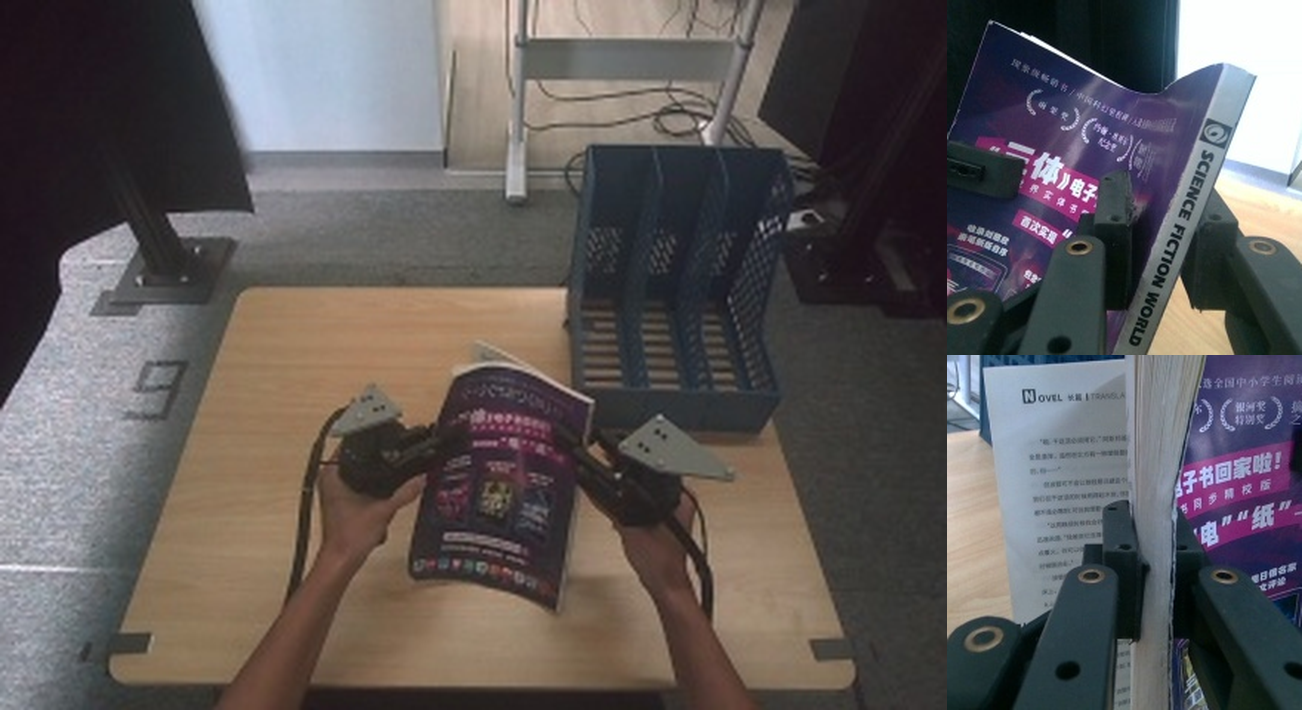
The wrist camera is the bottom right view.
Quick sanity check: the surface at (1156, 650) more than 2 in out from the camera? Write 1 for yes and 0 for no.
1

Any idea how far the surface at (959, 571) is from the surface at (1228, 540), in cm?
23.0 cm

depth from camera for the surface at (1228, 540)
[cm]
14.4 cm

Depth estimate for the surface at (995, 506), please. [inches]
13.7 in

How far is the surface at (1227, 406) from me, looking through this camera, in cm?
13.4 cm

